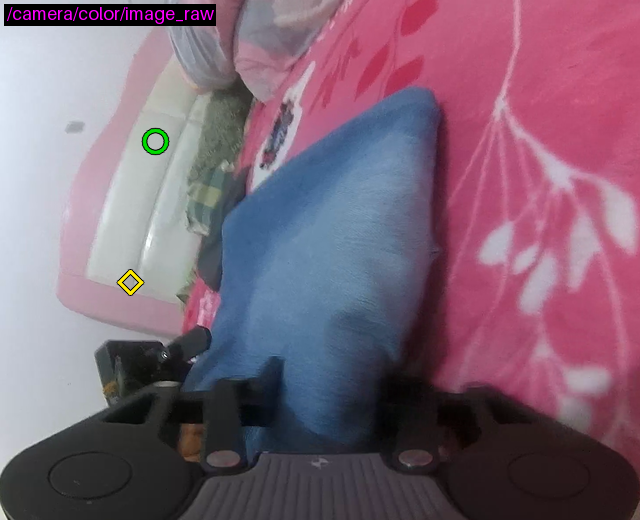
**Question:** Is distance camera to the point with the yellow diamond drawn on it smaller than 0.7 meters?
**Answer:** no

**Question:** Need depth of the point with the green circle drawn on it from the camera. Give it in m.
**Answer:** 1.009 meters

